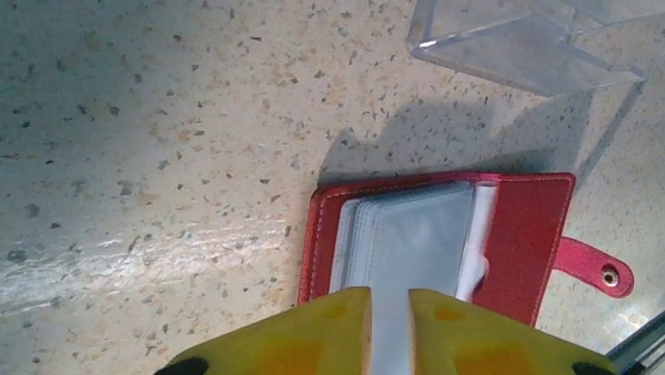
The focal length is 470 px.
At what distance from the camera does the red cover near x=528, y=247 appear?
Around 0.24 m
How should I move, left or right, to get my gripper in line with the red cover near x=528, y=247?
Right
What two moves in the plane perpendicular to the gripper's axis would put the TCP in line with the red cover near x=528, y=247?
Right 0.07 m, down 0.09 m
